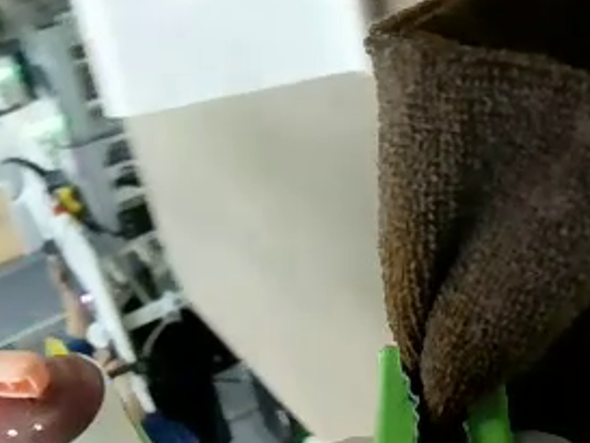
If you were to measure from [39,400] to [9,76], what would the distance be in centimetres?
203.7

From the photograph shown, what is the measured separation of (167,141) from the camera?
623 mm

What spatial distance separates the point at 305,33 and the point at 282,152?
14.6 cm

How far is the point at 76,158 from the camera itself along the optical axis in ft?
6.443

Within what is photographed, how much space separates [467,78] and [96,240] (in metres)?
2.132

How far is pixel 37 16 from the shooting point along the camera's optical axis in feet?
6.624

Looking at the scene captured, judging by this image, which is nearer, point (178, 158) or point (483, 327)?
point (483, 327)

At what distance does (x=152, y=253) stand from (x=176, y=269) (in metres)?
1.539

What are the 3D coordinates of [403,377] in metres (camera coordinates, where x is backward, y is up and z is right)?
(-0.136, -0.027, 0.019)

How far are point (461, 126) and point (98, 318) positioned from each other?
93.80 inches

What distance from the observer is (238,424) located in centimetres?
317.4

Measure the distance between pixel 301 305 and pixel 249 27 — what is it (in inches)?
9.76

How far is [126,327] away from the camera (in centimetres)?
222.9

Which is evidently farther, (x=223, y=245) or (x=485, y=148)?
(x=223, y=245)

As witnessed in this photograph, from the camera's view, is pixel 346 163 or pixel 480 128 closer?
pixel 480 128

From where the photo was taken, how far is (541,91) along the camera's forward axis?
0.385 ft

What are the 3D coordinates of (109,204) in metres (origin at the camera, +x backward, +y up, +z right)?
(-2.070, 0.043, -0.496)

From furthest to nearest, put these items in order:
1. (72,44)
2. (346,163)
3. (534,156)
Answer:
(72,44) > (346,163) > (534,156)

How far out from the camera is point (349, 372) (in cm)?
47.3

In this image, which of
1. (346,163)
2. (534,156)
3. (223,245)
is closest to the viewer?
(534,156)

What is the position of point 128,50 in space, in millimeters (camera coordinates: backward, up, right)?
(-293, 65, -64)

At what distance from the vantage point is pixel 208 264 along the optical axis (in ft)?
2.168

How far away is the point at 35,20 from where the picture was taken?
1993 millimetres
